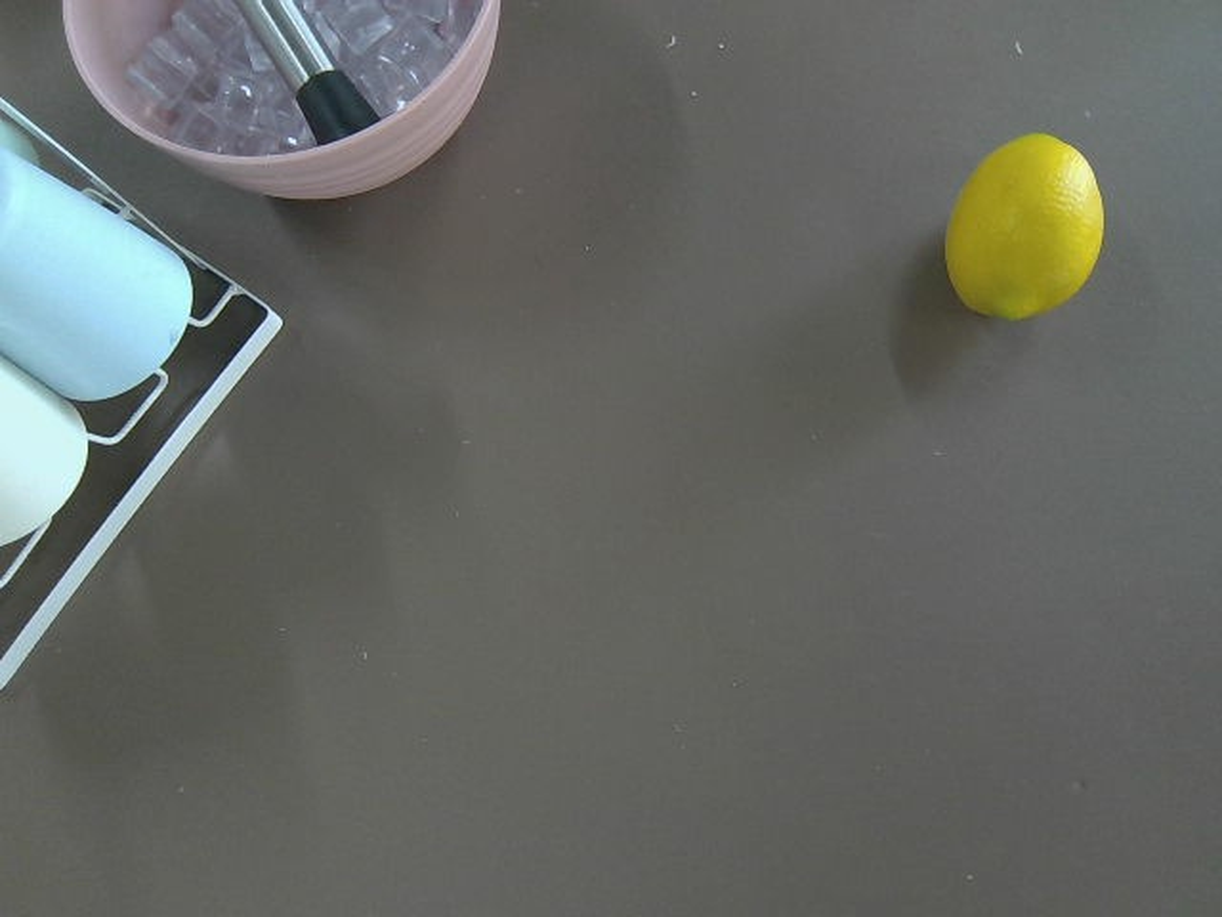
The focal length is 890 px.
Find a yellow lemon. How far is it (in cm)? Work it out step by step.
Position in the image: (1024, 230)
Endpoints: (1024, 136), (1024, 318)
Apparent span = 318 − 136 = 182 px
Real span ≈ 8.3 cm
Depth = focal length × real span / apparent span = 890 × 8.3 / 182 = 40.6 cm
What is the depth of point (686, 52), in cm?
47.8
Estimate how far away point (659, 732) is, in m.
0.40
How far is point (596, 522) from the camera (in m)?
0.42
